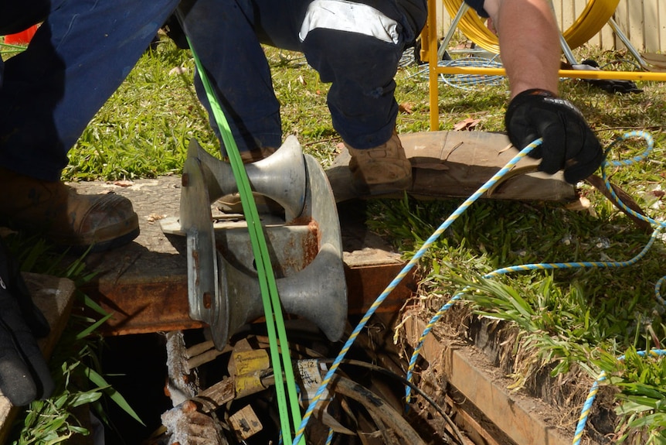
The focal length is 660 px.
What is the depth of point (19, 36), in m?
5.672
